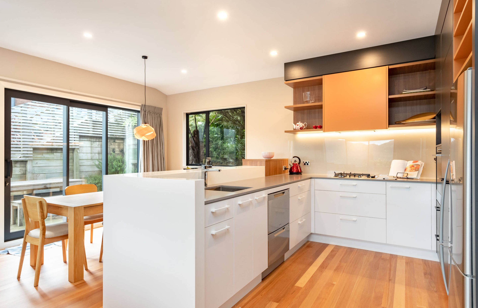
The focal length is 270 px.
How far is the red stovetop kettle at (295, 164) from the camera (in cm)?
399.6
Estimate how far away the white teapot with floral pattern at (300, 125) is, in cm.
406.2
